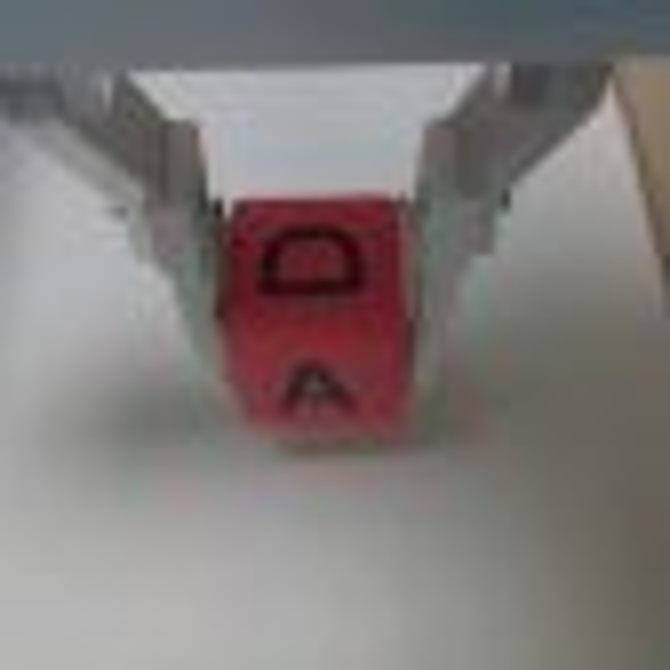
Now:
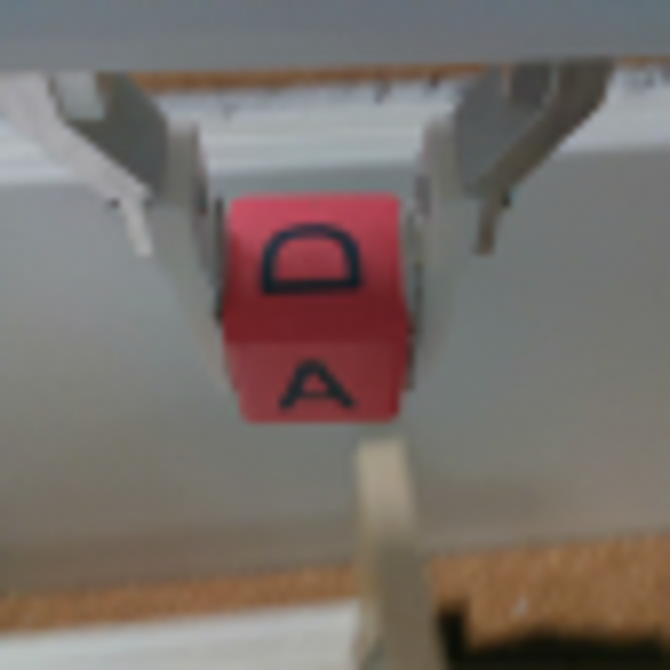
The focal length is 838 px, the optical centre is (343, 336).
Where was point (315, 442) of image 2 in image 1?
out of view
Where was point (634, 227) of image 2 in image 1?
out of view
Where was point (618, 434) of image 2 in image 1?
out of view
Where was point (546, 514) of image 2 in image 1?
out of view
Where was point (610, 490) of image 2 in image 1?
out of view
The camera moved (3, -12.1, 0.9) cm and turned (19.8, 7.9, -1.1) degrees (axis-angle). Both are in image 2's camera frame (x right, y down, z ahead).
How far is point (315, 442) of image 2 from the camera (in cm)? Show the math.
In image 1: out of view, so can't triangulate
Estimated depth ≈ 41.6 cm
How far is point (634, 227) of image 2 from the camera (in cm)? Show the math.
In image 1: out of view, so can't triangulate
Estimated depth ≈ 36.7 cm
